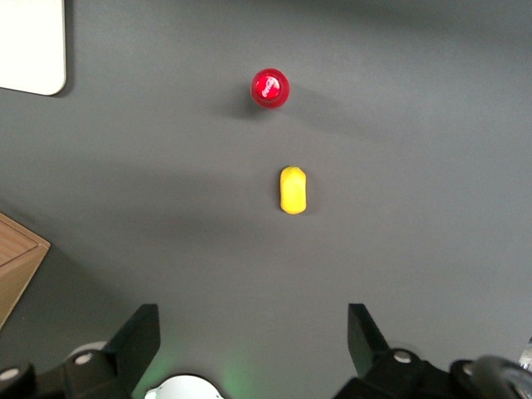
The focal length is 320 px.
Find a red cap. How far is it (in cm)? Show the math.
Location: (270, 86)
Edges: (270, 68), (270, 107)
Span in pixels = 107 - 68 = 39 px
True span ≈ 4.3 cm
Depth = focal length · true span / span in pixels = 320 · 4.3 / 39 = 35.3 cm
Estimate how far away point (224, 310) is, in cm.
63.5
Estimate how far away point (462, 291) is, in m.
0.613
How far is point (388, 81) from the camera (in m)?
0.504
